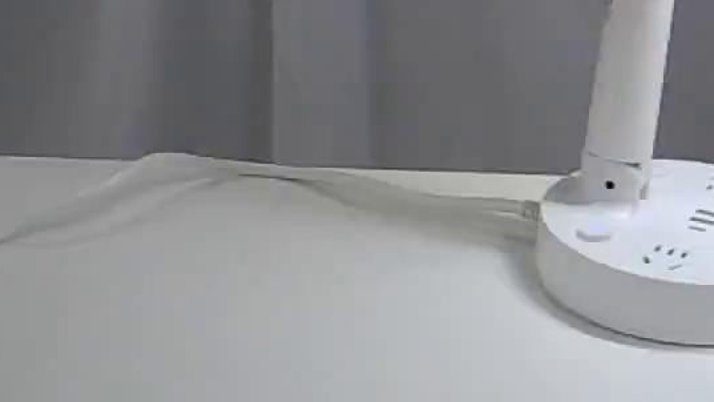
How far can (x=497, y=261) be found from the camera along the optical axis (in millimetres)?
597

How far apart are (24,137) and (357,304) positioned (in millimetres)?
1010

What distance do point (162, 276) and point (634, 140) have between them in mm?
235

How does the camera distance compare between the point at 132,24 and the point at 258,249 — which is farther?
the point at 132,24

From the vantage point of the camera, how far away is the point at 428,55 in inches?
54.81

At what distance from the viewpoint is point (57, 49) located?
4.721ft

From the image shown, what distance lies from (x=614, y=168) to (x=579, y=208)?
0.027 meters

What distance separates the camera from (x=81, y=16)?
1421mm

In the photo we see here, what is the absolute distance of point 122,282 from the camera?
58.3 cm

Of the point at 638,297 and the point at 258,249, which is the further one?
the point at 258,249

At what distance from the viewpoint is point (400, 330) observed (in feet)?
1.770

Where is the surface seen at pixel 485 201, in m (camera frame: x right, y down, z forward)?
(0.071, 0.000, 0.657)

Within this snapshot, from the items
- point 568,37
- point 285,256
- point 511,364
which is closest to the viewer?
point 511,364

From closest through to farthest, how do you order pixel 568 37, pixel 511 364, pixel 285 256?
pixel 511 364 < pixel 285 256 < pixel 568 37

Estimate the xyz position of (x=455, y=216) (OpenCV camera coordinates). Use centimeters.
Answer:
(5.3, 0.8, 64.5)

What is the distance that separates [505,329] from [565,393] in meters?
0.056

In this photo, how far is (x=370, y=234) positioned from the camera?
2.056 ft

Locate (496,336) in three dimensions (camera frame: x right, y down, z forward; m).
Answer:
(0.062, 0.061, 0.533)

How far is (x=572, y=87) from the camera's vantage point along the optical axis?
1401 millimetres

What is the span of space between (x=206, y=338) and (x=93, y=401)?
0.196 feet

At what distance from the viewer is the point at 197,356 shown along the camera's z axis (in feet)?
1.722

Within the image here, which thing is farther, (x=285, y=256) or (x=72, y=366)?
(x=285, y=256)

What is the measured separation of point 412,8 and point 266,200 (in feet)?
2.474
